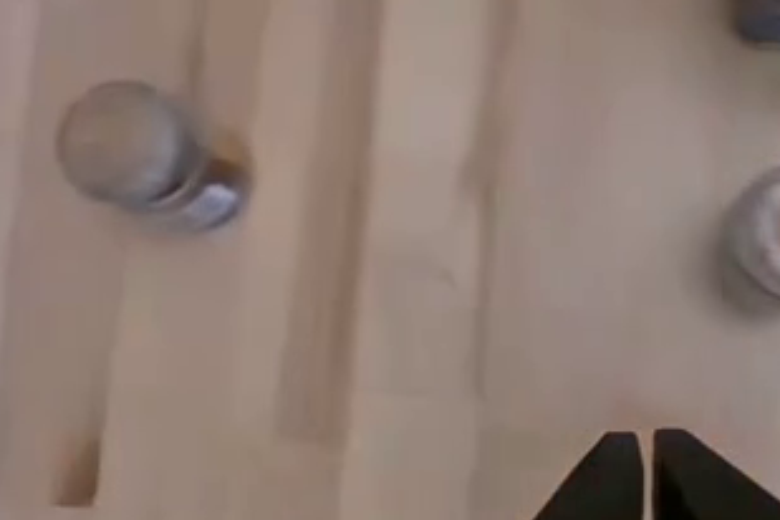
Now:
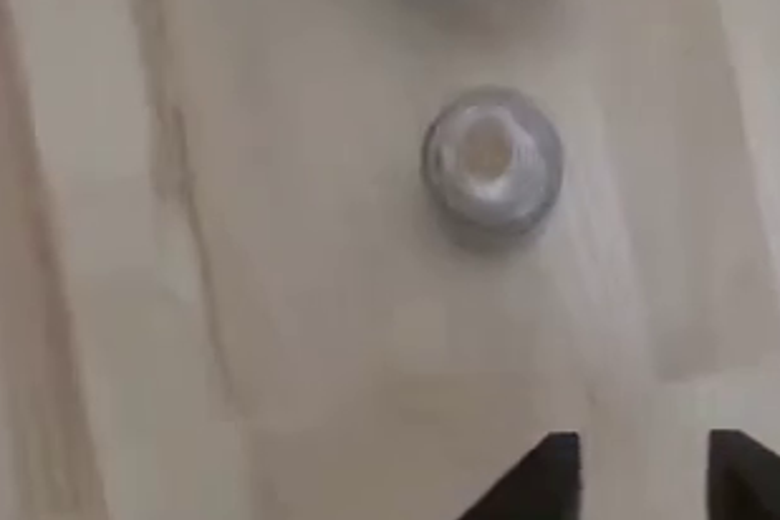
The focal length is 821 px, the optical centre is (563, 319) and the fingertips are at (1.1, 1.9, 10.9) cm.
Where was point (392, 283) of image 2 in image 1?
[654, 320]
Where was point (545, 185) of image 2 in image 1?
out of view
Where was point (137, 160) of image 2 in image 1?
[454, 148]
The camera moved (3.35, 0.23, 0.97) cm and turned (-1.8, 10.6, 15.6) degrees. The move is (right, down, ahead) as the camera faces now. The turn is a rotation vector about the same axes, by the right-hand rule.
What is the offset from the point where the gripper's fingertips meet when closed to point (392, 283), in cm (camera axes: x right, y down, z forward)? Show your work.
Match in image 1: (654, 320)
Lens distortion: small
Corrected for the turn = (654, 320) rotated by (1.8, -10.6, -15.6) degrees = (497, 291)
Parallax in x = 497 - 392 = 105 px
Pixels from centre = 497 - 563 = -66 px
Depth = (focal length * move right - pixels from centre * move ahead) / parallax = (821 * 3.35 - (-66) * 0.97) / 105 = (2750.35 - (-64.02)) / 105 = 2814.37 / 105 = 26.8 cm
Right of the camera = (x - centre x) * depth / focal length = (392 - 563) * 26.8 / 821 = -5.6 cm
Down from the camera = (y - centre y) * depth / focal length = (283 - 319) * 26.8 / 821 = -1.2 cm
From the fingertips = (right, down, depth) - fingertips = (-5.6, -1.2, 26.8) - (1.1, 1.9, 10.9) = (-6.7, -3.1, 15.9) cm
If I closed now, would that point be between the fingertips? no
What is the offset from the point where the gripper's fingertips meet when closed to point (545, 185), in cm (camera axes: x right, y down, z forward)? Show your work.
Match in image 1: out of view, so can't triangulate
Estimated depth ≈ 23.4 cm
Right of the camera = (x - centre x) * depth / focal length = (545 - 563) * 23.4 / 821 = -0.5 cm
Down from the camera = (y - centre y) * depth / focal length = (185 - 319) * 23.4 / 821 = -3.8 cm
From the fingertips = (right, down, depth) - fingertips = (-0.5, -3.8, 23.4) - (1.1, 1.9, 10.9) = (-1.6, -5.7, 12.5) cm
If I closed now, would that point be between the fingertips? no
